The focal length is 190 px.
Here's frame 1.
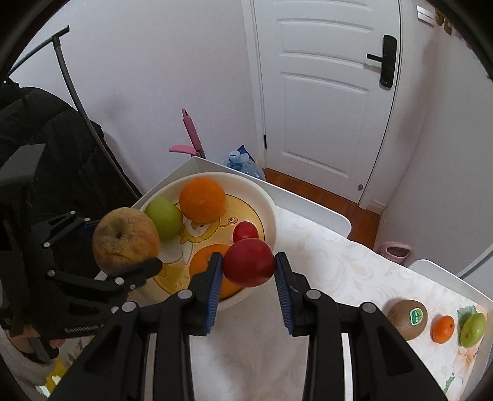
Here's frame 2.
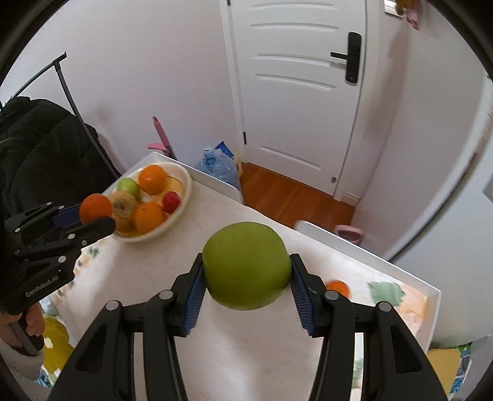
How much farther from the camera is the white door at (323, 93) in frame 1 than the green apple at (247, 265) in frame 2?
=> 69.8 centimetres.
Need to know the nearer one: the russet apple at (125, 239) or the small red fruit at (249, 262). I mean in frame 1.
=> The small red fruit.
